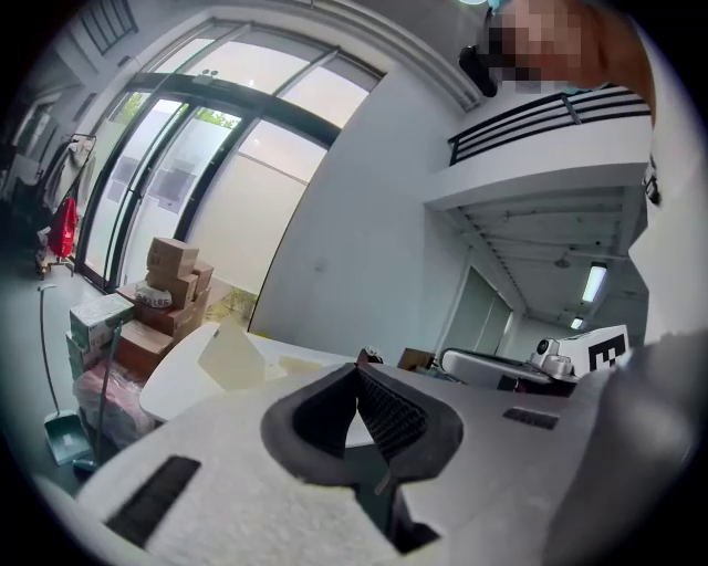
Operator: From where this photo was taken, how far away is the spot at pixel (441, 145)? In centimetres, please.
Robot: I'd estimate 178.5 centimetres.
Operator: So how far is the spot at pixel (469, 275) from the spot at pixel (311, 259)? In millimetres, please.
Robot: The distance is about 2518 millimetres.
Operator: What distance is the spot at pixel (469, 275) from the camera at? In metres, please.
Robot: Its depth is about 2.456 metres.
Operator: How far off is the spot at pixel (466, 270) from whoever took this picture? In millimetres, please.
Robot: 2202 millimetres from the camera.
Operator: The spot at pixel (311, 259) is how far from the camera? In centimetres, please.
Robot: The depth is 134.7 centimetres.
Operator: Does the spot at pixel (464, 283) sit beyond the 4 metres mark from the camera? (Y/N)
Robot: N.
